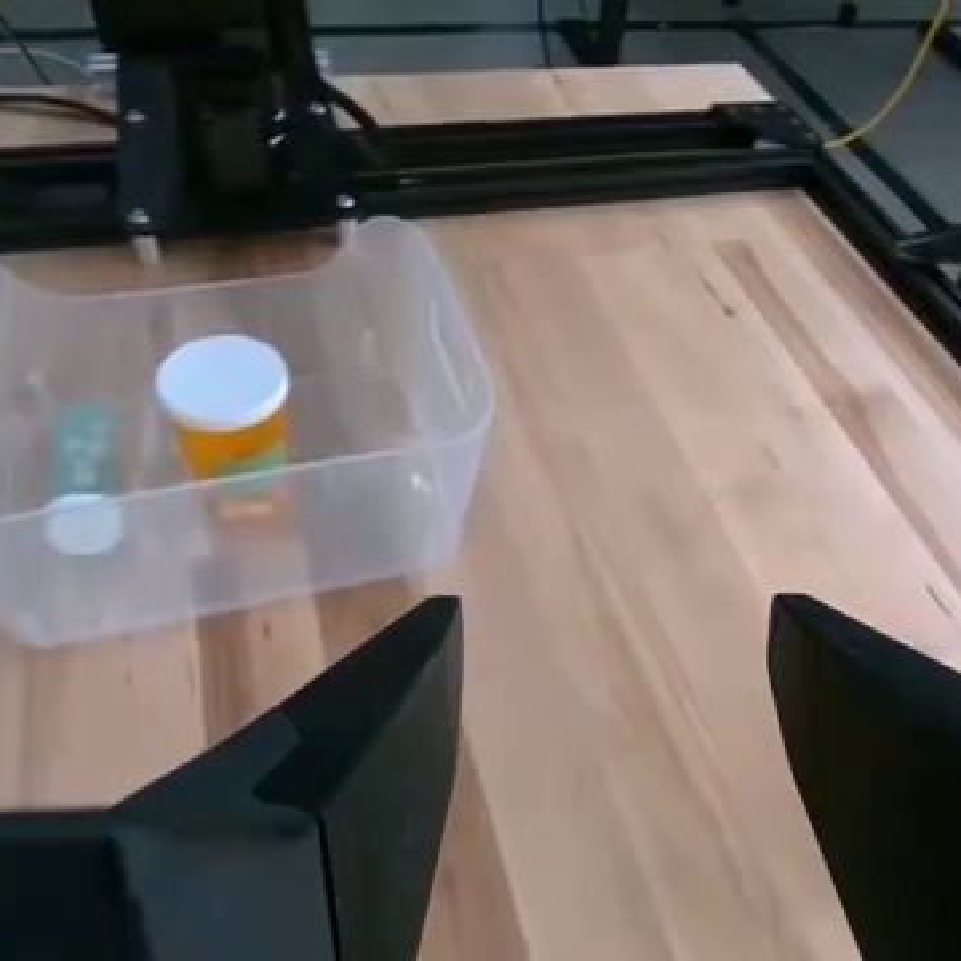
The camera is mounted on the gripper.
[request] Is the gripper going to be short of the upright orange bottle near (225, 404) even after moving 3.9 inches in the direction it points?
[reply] Yes.
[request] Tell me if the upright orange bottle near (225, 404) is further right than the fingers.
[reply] No.
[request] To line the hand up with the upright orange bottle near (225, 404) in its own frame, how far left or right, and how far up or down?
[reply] 4.9 inches left, 1.0 inches down.
